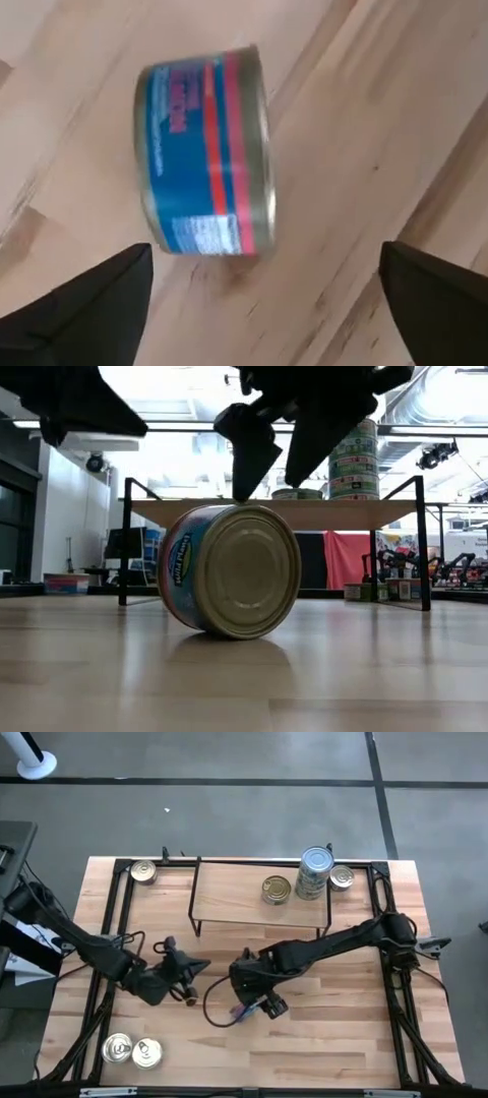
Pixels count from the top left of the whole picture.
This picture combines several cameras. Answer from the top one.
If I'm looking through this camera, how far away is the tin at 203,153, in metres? 0.124 metres
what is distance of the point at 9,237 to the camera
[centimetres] 20.0 centimetres
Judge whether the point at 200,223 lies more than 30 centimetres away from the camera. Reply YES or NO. NO
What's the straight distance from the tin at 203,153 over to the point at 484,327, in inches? 3.4 inches
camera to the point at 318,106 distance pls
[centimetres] 21.1 centimetres
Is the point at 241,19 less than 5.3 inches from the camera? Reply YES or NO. NO
